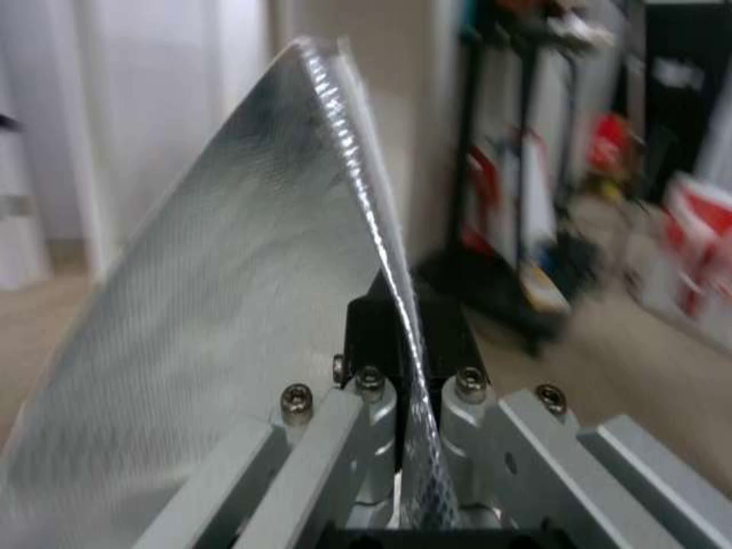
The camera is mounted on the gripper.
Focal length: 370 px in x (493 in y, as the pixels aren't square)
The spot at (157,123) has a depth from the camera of 0.971 m.
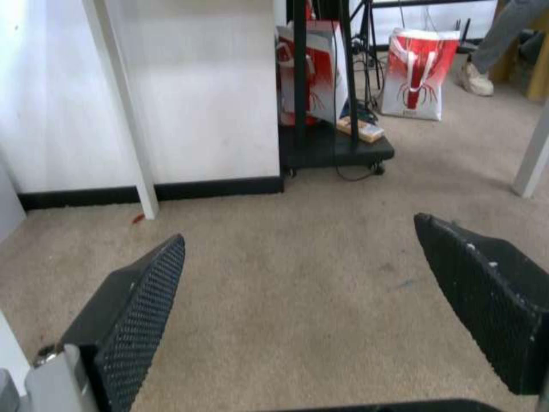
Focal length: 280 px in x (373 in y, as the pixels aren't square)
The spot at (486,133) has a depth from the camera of 1.238 m.
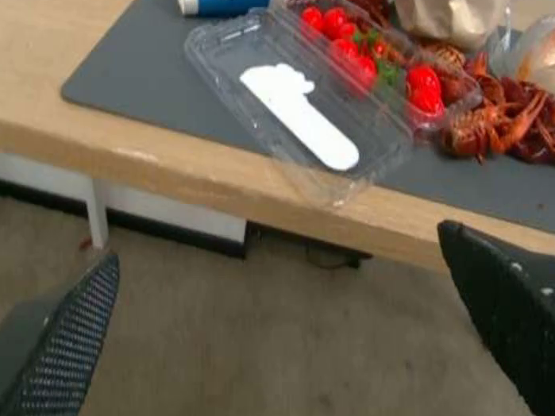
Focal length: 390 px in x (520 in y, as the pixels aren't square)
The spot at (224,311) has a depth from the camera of 1.057 m.
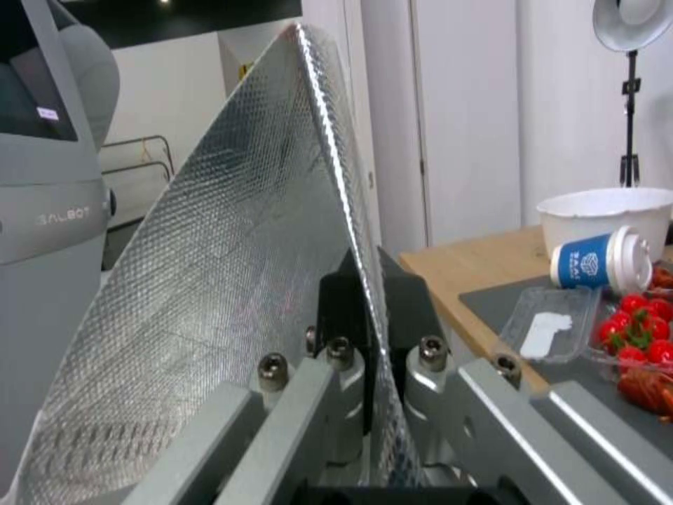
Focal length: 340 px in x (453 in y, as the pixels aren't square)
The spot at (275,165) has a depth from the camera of 0.153 m.
